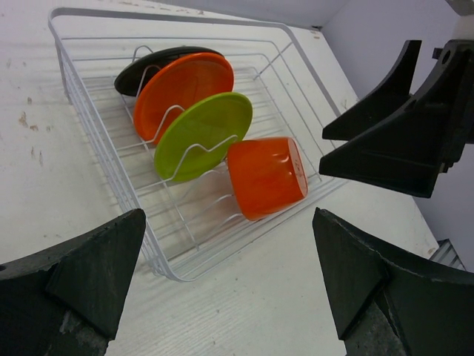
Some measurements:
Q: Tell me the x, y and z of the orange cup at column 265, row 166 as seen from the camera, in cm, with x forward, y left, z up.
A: (34.9, -2.9, 1.7)
